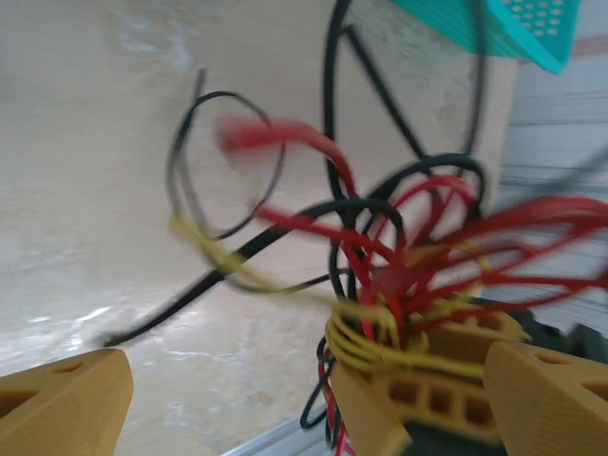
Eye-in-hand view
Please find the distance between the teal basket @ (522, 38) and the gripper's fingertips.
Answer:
I estimate 14.4 inches.
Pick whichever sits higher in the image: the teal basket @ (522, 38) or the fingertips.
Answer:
The teal basket @ (522, 38) is higher in the image.
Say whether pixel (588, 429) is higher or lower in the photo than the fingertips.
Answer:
Pixel (588, 429) is lower in the photo.
